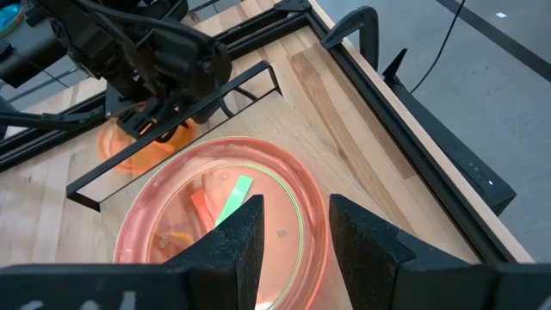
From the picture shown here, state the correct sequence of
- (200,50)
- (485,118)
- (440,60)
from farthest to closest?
(440,60) → (485,118) → (200,50)

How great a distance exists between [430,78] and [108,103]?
4.617 ft

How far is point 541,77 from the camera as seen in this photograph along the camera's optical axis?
4.048 ft

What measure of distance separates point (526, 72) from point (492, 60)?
14.4cm

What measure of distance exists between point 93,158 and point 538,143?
1.509 m

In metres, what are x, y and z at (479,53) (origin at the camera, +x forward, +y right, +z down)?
(1.373, 1.023, -0.508)

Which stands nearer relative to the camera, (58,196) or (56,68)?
(58,196)

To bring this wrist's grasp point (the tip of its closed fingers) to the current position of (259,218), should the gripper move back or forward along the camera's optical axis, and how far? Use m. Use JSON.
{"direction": "back", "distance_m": 0.024}

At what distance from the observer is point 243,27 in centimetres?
55.3

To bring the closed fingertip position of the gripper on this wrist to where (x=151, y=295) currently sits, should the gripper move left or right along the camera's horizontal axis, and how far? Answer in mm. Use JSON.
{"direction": "left", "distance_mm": 26}

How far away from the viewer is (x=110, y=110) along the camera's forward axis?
0.532m

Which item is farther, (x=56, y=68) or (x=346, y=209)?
(x=56, y=68)

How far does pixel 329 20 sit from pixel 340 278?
1.499 ft

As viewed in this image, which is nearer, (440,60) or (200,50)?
(200,50)

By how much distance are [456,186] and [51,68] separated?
967 mm

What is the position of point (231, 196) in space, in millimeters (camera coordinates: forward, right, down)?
(216, -33, 31)

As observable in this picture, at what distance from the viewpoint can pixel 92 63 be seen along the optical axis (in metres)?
0.452

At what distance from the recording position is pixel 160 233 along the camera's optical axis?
0.215 metres

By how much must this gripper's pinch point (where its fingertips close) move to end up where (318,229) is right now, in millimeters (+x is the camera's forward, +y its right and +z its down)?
(66, 17, 27)

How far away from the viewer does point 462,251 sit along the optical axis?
285 millimetres

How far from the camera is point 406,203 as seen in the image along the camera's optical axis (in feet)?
1.060

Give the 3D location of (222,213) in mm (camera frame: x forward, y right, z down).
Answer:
(212, -39, 43)

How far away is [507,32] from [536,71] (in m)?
0.275

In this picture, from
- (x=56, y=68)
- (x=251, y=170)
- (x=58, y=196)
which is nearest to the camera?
(x=251, y=170)

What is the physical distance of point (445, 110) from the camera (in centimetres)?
127.0

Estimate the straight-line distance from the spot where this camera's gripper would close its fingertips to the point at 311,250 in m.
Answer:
0.076

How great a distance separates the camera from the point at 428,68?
4.585 feet
